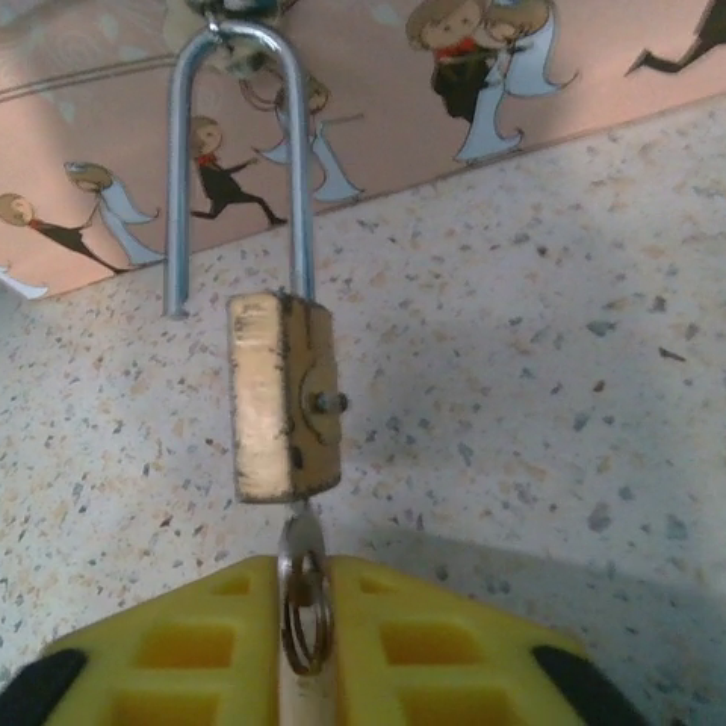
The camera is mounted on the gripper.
The key @ [298, 552] lies roughly 10 mm from the fingertips.
The distance from the fingertips to the padlock @ [283, 400] is 35 mm.
